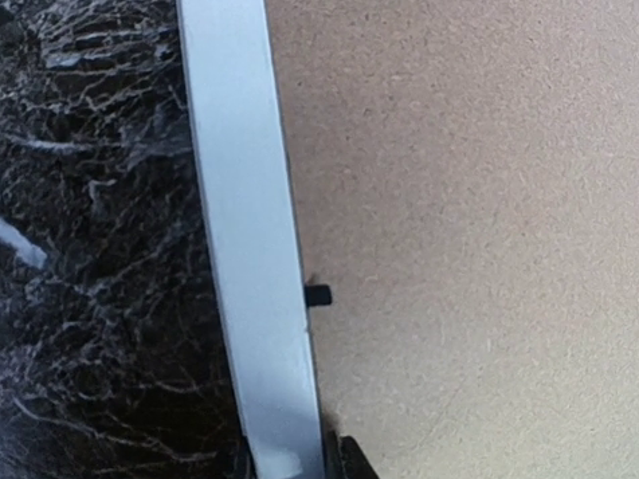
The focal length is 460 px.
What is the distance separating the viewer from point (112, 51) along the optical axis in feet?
0.266

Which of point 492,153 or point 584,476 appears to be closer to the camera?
point 492,153

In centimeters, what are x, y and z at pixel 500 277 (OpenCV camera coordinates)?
(4.4, 0.9, 10.7)

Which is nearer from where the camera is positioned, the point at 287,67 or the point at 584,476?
the point at 287,67

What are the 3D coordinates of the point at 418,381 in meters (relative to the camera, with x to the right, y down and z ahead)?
(0.024, 0.034, 0.106)

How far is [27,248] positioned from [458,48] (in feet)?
0.344

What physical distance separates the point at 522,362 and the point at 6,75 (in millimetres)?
141

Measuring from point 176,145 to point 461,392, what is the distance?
8.9 cm

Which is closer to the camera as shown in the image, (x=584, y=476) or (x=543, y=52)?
(x=543, y=52)

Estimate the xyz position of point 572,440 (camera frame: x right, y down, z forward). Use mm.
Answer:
(83, 66, 125)

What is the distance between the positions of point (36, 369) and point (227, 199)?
5.7 centimetres

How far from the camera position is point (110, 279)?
88mm

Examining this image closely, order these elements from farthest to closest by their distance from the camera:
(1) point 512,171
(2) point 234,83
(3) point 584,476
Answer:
(3) point 584,476 > (1) point 512,171 > (2) point 234,83

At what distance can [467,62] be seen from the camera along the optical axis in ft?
0.324

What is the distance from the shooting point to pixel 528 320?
11.2 cm

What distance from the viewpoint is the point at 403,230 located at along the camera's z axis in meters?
0.100

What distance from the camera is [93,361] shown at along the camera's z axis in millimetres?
88

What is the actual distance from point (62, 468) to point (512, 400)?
11.7 centimetres

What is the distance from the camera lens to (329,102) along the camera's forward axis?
0.092 meters

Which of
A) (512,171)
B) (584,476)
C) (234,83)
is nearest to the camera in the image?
(234,83)

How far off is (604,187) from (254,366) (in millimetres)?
105

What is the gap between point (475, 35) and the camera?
99 mm

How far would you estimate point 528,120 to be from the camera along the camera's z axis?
4.11 inches
